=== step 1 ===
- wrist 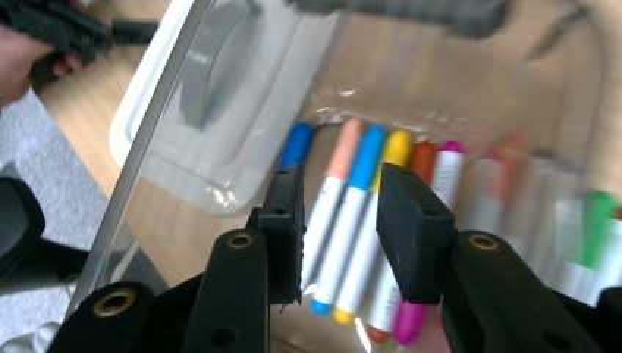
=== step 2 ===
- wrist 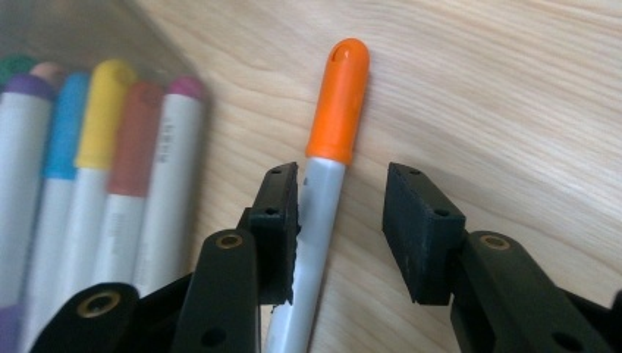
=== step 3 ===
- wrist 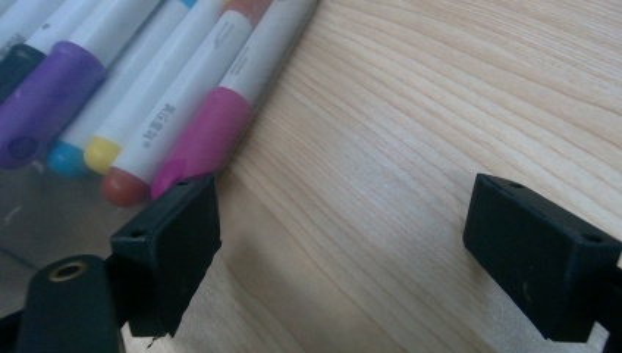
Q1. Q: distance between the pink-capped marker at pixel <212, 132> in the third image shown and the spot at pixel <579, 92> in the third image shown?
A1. 0.141 m

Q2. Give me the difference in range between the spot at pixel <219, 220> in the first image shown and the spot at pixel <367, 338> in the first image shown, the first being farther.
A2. 0.045 m

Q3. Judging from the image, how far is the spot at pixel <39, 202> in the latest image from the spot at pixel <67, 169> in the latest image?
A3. 0.017 m

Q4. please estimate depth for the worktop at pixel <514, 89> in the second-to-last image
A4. 0.117 m

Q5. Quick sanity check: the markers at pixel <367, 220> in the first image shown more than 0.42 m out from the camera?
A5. no

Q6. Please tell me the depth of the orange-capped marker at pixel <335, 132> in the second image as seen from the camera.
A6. 0.116 m

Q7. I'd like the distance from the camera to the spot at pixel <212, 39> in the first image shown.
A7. 0.156 m

